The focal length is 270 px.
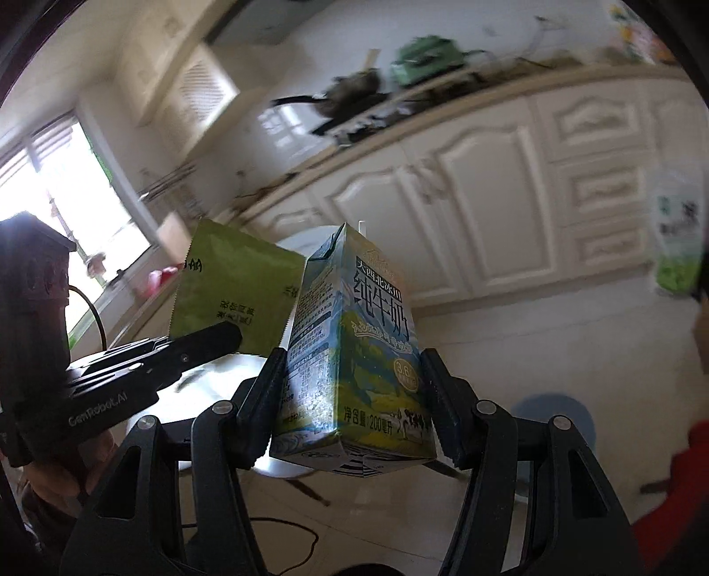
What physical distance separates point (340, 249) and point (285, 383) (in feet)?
0.218

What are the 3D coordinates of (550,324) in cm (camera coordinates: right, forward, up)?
(71.5, 79.3, -14.1)

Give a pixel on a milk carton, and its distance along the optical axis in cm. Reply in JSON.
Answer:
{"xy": [355, 350], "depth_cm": 9.0}

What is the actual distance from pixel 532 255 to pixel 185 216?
1791mm

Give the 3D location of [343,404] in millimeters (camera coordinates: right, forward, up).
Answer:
(-2, 73, -34)

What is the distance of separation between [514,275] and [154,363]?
1.027 m

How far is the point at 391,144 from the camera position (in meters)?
0.725

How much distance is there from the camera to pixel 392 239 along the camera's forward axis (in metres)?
0.964

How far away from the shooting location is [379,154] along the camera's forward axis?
76.0 centimetres

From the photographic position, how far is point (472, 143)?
0.633 m

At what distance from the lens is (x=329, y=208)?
96.7 cm

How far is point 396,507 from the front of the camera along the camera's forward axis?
600 mm

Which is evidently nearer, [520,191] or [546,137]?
[546,137]

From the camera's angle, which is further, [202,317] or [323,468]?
[202,317]

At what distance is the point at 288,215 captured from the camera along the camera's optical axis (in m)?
1.054

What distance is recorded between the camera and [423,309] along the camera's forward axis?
1157 millimetres

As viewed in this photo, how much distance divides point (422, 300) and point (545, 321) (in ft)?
1.706

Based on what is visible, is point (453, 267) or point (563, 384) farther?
point (453, 267)
